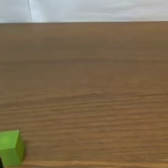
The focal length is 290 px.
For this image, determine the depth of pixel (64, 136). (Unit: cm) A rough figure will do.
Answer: 35 cm
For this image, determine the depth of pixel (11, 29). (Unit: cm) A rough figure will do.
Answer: 63 cm
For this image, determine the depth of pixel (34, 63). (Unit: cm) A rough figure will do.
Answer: 51 cm
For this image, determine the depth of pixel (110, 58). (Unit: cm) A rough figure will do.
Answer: 49 cm
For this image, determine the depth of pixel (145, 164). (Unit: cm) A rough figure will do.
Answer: 30 cm
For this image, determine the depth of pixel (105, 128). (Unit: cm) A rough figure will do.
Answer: 36 cm
